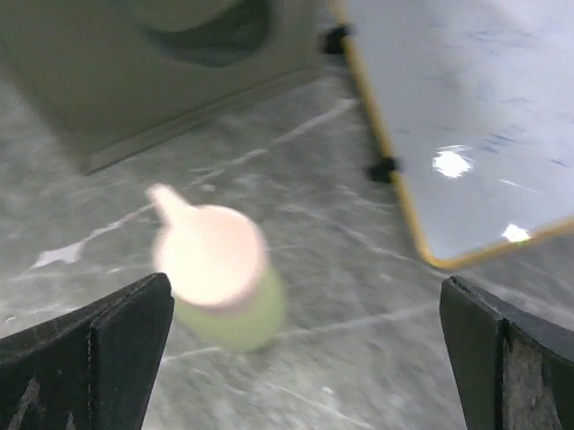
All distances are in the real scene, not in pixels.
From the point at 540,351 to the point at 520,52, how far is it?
1.197 ft

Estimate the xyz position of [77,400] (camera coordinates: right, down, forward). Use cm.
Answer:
(-4.1, 3.7, 9.2)

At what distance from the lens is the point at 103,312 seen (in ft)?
0.352

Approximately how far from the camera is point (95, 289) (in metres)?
0.379

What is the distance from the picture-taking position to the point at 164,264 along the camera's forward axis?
0.207m

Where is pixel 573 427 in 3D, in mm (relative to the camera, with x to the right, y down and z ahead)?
(46, 34, 69)

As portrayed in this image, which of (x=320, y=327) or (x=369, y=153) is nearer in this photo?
(x=320, y=327)

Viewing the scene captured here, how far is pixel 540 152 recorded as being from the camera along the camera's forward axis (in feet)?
1.152

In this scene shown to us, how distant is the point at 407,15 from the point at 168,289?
0.378 meters

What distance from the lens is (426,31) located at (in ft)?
1.354

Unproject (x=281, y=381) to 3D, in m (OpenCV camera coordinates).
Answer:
(-0.004, 0.134, 0.364)

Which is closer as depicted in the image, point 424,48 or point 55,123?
point 55,123

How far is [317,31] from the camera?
43.0cm

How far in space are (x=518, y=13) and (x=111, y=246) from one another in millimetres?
396

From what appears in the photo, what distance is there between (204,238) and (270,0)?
16.8 centimetres

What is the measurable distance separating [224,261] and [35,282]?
9.60 inches

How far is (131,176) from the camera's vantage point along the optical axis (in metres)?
0.414

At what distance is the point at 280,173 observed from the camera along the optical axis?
42.6cm

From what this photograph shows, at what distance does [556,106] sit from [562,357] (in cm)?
34.1

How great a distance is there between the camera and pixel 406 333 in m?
0.384
